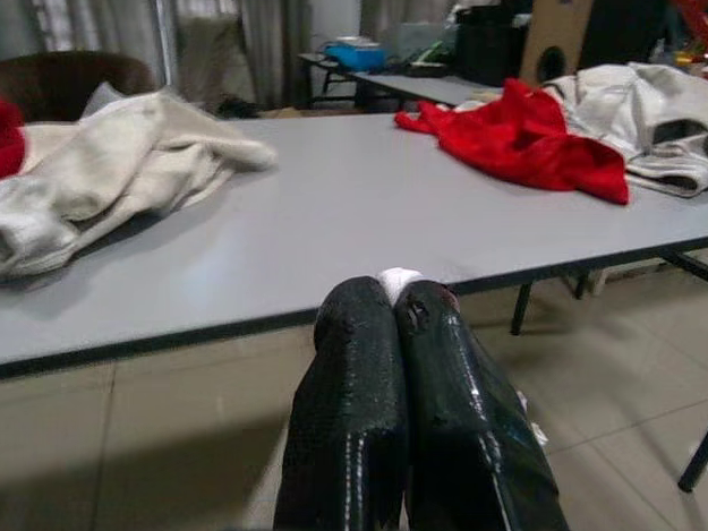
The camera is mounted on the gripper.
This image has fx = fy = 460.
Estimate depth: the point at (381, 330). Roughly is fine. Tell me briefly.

In this image, the depth of the point at (381, 330) is roughly 7 centimeters.

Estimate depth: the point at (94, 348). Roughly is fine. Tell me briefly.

In this image, the depth of the point at (94, 348) is roughly 30 centimeters.

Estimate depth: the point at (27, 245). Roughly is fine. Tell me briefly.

In this image, the depth of the point at (27, 245) is roughly 33 centimeters.

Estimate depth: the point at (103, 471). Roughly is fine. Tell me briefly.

In this image, the depth of the point at (103, 471) is roughly 98 centimeters.

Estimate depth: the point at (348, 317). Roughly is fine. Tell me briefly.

In this image, the depth of the point at (348, 317) is roughly 8 centimeters.

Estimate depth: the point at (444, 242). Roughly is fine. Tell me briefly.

In this image, the depth of the point at (444, 242) is roughly 46 centimeters.

